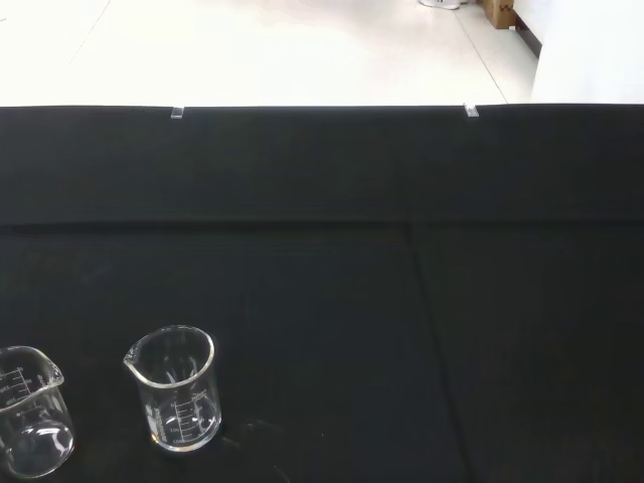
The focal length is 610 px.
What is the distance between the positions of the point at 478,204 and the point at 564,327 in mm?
227

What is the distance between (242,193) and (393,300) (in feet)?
0.917

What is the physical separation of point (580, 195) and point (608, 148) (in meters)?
0.152

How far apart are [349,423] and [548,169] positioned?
531mm

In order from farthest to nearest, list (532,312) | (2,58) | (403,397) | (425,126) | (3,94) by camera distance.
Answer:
(2,58) > (3,94) > (425,126) > (532,312) > (403,397)

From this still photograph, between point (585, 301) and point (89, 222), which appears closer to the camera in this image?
point (585, 301)

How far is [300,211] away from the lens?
0.818 meters

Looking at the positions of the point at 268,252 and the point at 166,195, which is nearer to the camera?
the point at 268,252

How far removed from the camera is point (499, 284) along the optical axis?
719 millimetres

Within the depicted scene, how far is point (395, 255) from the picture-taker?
75.4 cm

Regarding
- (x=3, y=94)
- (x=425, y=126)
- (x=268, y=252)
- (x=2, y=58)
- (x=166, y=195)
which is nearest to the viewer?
(x=268, y=252)

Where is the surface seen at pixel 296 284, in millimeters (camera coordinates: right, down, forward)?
(-33, 48, 710)

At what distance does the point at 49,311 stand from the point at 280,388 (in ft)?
0.895

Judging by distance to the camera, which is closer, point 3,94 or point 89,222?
point 89,222

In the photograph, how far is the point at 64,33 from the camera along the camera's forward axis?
2.696 m

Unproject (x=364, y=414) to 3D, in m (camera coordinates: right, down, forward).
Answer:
(0.038, 0.161, 0.579)

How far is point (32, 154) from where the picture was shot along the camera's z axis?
0.909 meters

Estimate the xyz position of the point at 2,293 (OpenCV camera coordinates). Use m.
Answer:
(-0.358, 0.056, 0.691)

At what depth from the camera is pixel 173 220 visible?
79.7 cm

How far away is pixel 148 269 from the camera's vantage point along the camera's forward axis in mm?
726

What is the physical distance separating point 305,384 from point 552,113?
2.275 ft

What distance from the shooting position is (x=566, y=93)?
5.379ft

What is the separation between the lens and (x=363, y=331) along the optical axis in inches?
25.89
